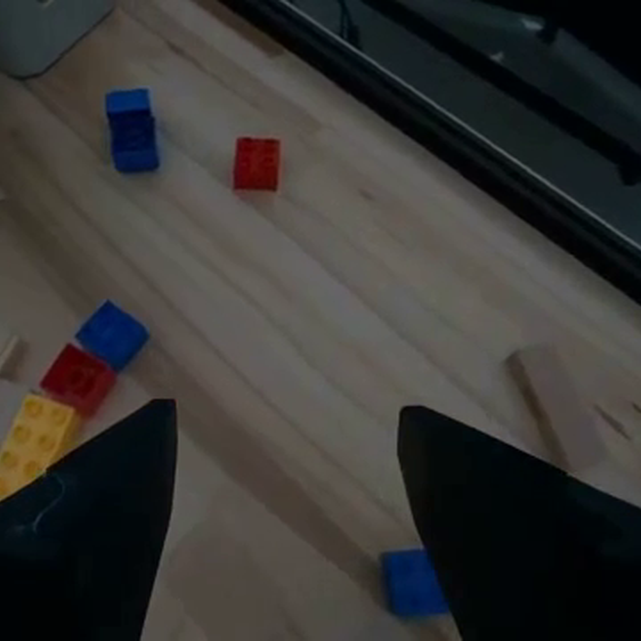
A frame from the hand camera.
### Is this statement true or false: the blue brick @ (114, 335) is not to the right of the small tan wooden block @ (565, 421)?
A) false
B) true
B)

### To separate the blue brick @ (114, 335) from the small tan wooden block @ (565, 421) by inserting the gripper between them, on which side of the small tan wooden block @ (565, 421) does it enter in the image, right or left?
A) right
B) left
B)

